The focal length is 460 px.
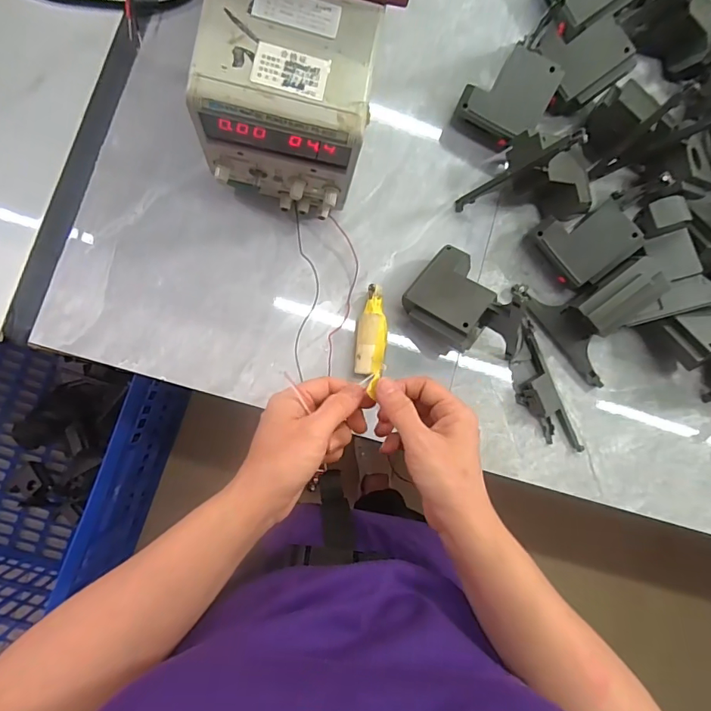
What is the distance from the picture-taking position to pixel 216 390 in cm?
44.2

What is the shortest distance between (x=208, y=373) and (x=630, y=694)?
0.394m

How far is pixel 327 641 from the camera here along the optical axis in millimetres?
238

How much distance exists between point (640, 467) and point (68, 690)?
20.67 inches

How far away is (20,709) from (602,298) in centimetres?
50.6

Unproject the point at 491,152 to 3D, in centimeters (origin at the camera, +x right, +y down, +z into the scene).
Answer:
(14.9, -22.3, 50.4)

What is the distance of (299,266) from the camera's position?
464 millimetres

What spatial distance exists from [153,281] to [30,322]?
11.5 cm

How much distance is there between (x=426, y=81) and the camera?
19.89 inches

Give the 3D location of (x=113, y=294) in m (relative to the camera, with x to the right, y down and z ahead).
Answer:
(-0.231, -0.058, 0.439)

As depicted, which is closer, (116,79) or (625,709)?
(625,709)

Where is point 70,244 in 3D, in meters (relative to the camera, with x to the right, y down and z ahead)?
(-0.271, -0.106, 0.437)

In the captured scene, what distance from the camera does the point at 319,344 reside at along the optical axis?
0.460 meters

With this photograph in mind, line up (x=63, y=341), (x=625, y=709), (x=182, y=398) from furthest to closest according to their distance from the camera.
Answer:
(x=182, y=398), (x=63, y=341), (x=625, y=709)

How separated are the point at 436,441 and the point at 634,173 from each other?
1.429 ft

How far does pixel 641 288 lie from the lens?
0.427m

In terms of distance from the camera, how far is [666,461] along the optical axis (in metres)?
0.498

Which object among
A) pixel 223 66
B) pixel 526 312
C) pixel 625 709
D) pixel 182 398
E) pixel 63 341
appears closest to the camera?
pixel 625 709

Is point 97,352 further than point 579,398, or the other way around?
point 579,398

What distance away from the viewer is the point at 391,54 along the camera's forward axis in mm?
502

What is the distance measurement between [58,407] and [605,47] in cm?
126.3

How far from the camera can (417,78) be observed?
0.504 metres

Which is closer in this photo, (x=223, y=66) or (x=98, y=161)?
(x=223, y=66)
